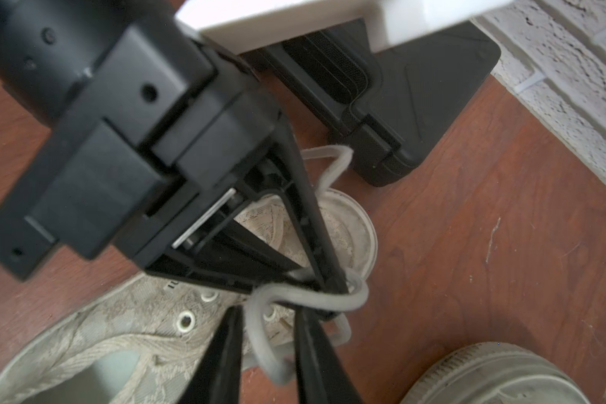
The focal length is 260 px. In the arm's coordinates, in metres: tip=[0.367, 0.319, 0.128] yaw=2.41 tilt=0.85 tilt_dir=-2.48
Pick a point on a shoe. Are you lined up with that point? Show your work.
Shoe: pixel (117, 357)
Going straight down, the gripper lands at: (242, 301)
Error right in the picture ≈ -0.066 m
Error up in the picture ≈ -0.020 m
Picture right, in the arm's axes = (cos(yaw), sin(yaw)) = (cos(2.41), sin(2.41)) = (-0.744, 0.668)
Picture up, in the arm's axes = (-sin(yaw), cos(yaw)) = (-0.668, -0.744)
Move = error right × picture right + error up × picture up = -0.066 × (-0.744, 0.668) + (-0.020) × (-0.668, -0.744) = (0.062, -0.029) m
New position = tip + move = (0.367, 0.319) + (0.062, -0.029) = (0.429, 0.290) m
Length of the move = √(0.062² + (-0.029)²) = 0.068 m
Lined up (within 0.02 m)? 0.068 ≥ 0.02, so no
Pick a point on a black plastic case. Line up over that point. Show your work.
Black plastic case: pixel (387, 99)
Going straight down, the gripper lands at: (242, 301)
Error right in the picture ≈ 0.103 m
Error up in the picture ≈ 0.140 m
Picture right, in the arm's axes = (cos(yaw), sin(yaw)) = (cos(2.41), sin(2.41)) = (-0.744, 0.668)
Picture up, in the arm's axes = (-sin(yaw), cos(yaw)) = (-0.668, -0.744)
Move = error right × picture right + error up × picture up = 0.103 × (-0.744, 0.668) + 0.140 × (-0.668, -0.744) = (-0.170, -0.035) m
New position = tip + move = (0.367, 0.319) + (-0.170, -0.035) = (0.197, 0.284) m
Length of the move = √((-0.170)² + (-0.035)²) = 0.174 m
Lined up to begin with (within 0.02 m)? 0.174 ≥ 0.02, so no
